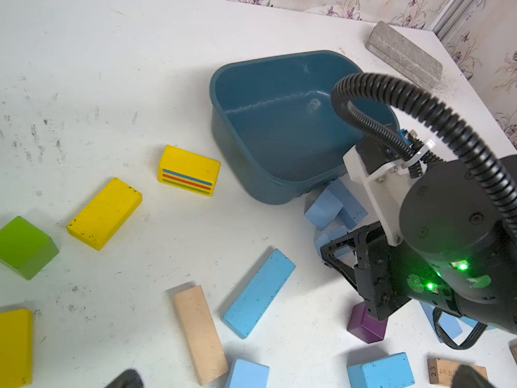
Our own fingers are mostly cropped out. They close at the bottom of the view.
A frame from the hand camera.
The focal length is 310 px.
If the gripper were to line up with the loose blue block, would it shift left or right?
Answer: left
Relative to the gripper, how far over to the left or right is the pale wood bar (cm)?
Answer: 8.6 cm to the left
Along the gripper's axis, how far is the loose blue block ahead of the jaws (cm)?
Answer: approximately 10.4 cm
